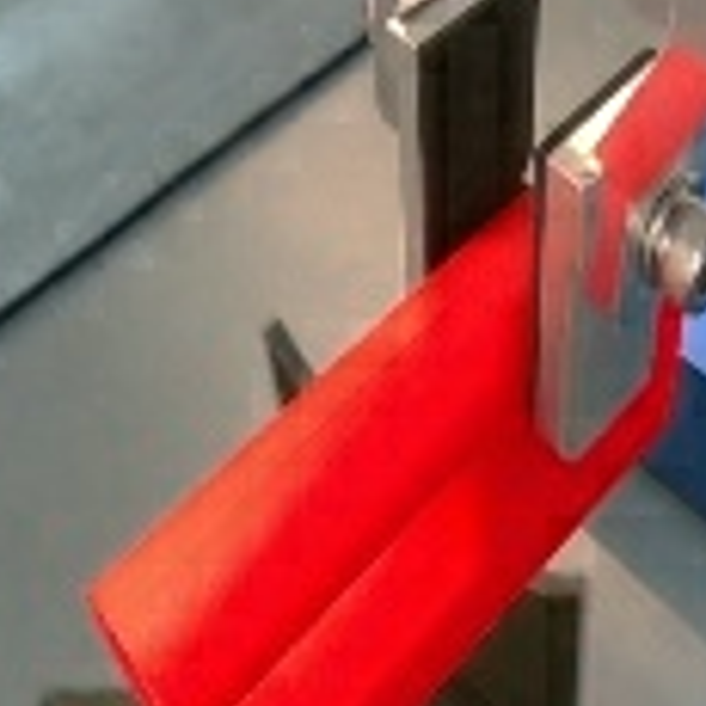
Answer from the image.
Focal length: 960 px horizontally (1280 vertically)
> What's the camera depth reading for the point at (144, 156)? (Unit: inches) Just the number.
18.5
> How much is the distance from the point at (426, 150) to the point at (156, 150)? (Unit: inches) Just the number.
13.9
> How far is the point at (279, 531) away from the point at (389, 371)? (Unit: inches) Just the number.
0.9
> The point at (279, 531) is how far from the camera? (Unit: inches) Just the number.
5.0
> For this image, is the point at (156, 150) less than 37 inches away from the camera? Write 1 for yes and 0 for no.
1
